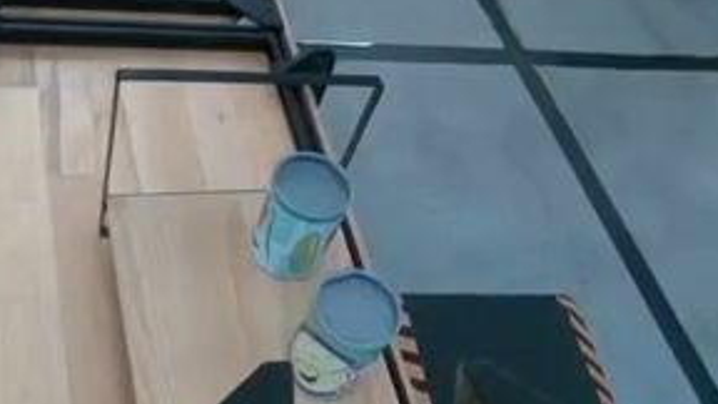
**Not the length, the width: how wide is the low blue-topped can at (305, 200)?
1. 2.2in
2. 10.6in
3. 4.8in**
1

